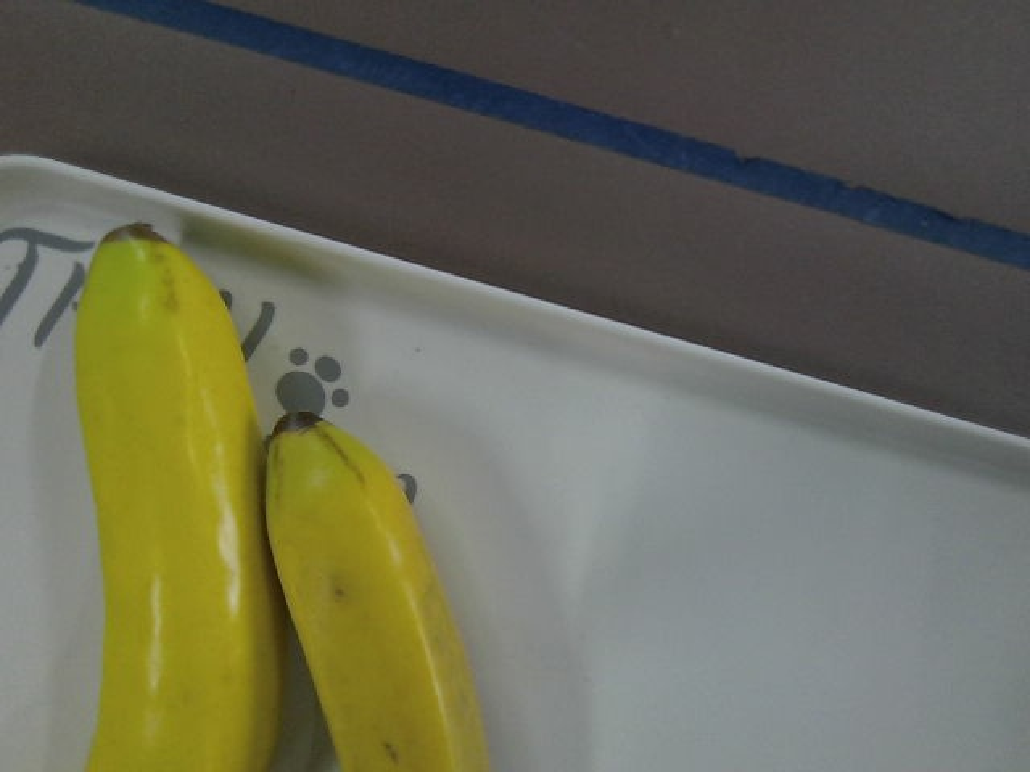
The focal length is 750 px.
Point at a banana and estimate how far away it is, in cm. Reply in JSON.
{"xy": [195, 610], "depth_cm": 17.0}
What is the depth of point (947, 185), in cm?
21.5
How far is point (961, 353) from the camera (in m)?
0.215
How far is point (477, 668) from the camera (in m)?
0.207
